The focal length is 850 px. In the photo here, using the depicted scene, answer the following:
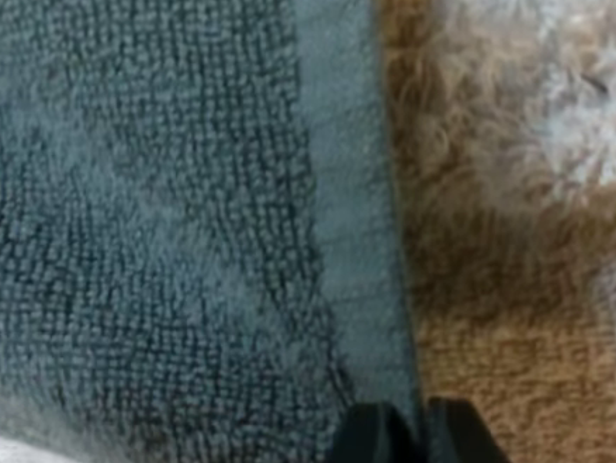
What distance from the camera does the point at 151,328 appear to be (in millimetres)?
146

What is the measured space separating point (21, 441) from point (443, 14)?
0.364 feet

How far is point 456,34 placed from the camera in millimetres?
131

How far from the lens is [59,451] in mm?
165

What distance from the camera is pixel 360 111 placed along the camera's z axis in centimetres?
12.6

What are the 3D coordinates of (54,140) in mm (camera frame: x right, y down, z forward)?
(-42, -15, 146)

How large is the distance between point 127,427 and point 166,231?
0.117 feet

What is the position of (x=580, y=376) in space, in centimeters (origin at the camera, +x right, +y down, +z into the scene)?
(4.4, 2.3, 13.6)

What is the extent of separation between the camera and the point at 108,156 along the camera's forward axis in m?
0.14

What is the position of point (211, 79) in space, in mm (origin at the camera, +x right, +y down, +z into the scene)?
(-15, -24, 134)

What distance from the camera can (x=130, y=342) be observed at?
0.15m

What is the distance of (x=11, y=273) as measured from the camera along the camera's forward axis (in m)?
0.15

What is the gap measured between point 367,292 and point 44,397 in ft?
0.21

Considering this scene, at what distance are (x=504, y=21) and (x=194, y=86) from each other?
48 millimetres

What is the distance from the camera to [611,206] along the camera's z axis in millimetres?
129

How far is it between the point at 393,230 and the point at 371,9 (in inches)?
1.27

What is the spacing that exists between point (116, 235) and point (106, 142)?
0.051 feet

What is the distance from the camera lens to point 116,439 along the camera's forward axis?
0.15m
